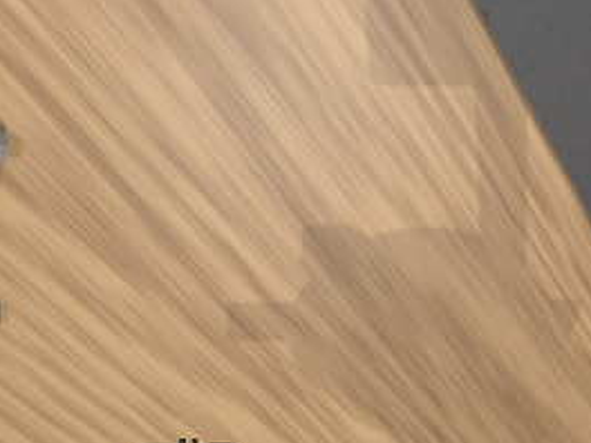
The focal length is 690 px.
**Question:** Nearer to camera: the surface at <480, 115>, or the surface at <460, 361>?
A. the surface at <480, 115>
B. the surface at <460, 361>
**Answer:** A

**Question:** What is the distance between the camera and the surface at <101, 209>?
A. 47 centimetres
B. 24 centimetres
**Answer:** B

**Question:** how far away is the surface at <207, 104> from the camera in this shot
A. 22 centimetres
B. 46 centimetres
**Answer:** A

**Question:** hey which is further back, the surface at <352, 3> or the surface at <513, 112>
A. the surface at <352, 3>
B. the surface at <513, 112>
**Answer:** B

**Question:** The surface at <207, 104> and the surface at <480, 115>: distance?
A. 9 centimetres
B. 5 centimetres
**Answer:** A

**Question:** How far would I have to move to get from the surface at <101, 209> to the surface at <513, 112> in a straight line?
A. 40 centimetres
B. 24 centimetres
C. 15 centimetres
D. 66 centimetres
**Answer:** C

**Question:** I want to know how far the surface at <460, 361> is from the surface at <352, 3>.
A. 36 centimetres
B. 17 centimetres
**Answer:** B

